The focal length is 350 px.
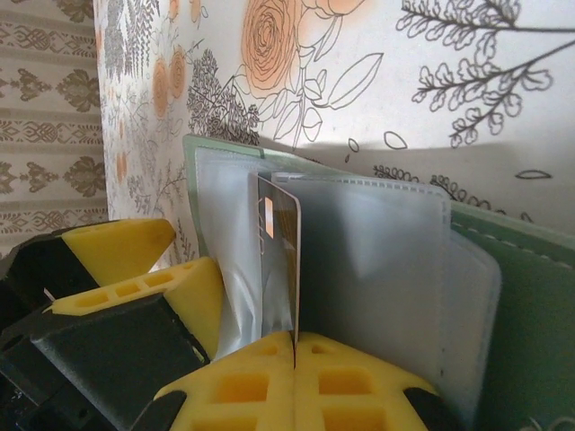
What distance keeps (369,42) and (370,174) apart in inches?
1.23

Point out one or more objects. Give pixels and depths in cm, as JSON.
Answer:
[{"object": "dark credit card", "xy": [283, 256], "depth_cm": 10.2}]

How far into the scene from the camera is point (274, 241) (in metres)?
0.106

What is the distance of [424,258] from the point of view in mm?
70

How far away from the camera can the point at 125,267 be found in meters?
0.221

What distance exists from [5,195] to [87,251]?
0.454m

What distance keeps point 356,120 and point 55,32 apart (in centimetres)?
65.9

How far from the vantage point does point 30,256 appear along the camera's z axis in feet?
0.628

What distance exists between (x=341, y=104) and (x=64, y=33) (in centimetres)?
65.1

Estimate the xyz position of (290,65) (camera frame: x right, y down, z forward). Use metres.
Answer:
(0.000, -0.047, 0.110)

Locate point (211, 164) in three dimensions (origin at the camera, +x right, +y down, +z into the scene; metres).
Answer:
(-0.032, -0.021, 0.144)

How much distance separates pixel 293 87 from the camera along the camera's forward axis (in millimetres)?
109

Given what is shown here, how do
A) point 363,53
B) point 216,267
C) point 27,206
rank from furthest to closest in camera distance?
point 27,206
point 216,267
point 363,53

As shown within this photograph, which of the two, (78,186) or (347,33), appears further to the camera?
(78,186)

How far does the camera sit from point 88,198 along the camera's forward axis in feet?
1.948

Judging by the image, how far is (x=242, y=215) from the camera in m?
0.127

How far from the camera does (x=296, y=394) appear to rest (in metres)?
0.062

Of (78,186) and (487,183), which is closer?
(487,183)
